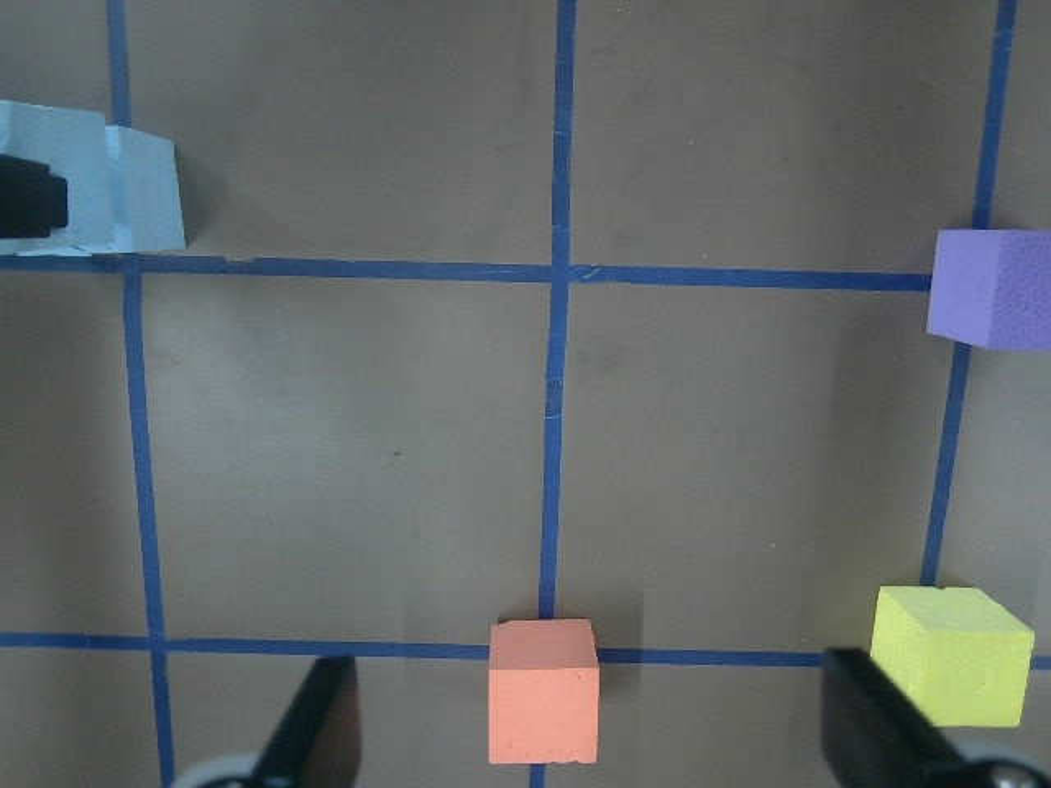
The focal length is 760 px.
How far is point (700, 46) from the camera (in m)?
0.411
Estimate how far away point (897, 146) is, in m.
0.420
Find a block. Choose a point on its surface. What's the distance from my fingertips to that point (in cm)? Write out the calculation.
Where the fingertips would meet: at (585, 671), depth ≈ 16.0 cm
Block: at (542, 660), depth ≈ 42.2 cm
Forward = object depth − fingertip depth = 42.2 − 16.0 = 26.2 cm
Right of the fingertips ≈ -0.4 cm
Down from the fingertips ≈ 8.8 cm
Total distance = √(forward² + right² + down²) = √(26.2² + (-0.4)² + 8.8²) = 27.6 cm
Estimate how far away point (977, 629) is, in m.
0.414
